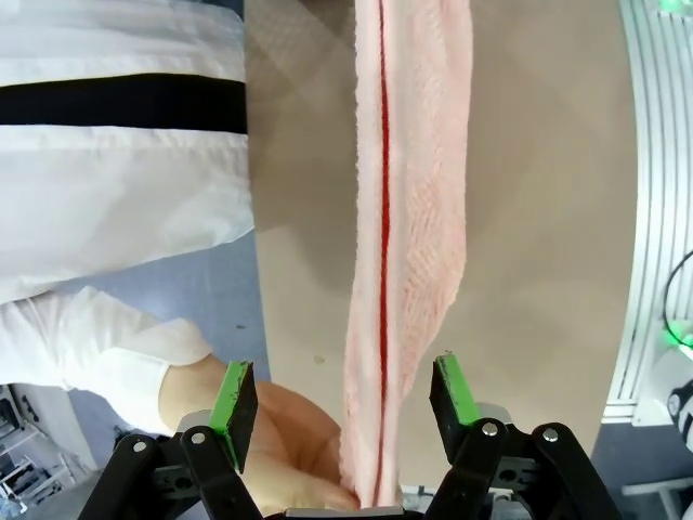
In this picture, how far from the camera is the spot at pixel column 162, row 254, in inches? Somewhere near 21.4 inches.
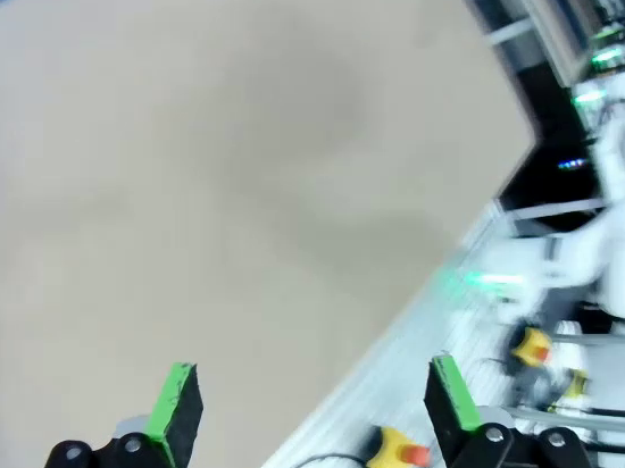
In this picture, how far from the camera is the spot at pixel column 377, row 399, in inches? Somewhere near 27.2 inches.
